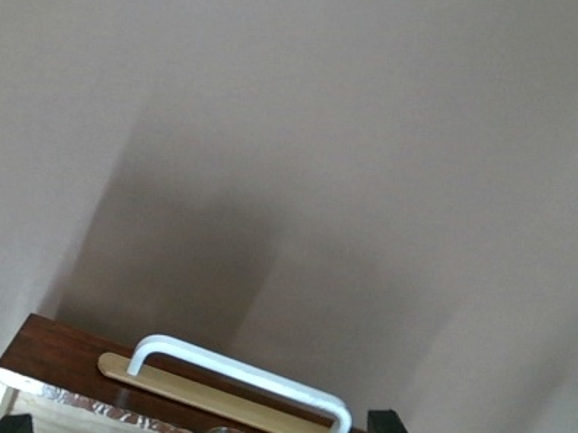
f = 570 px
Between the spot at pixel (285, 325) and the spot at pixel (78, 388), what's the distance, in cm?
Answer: 24.4 cm or so.
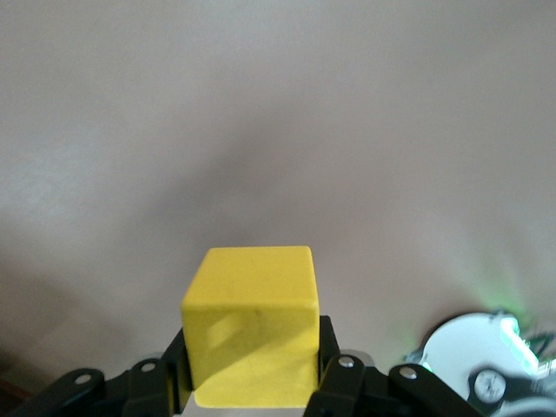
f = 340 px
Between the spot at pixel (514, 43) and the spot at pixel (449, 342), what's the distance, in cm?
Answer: 44.0 cm or so.
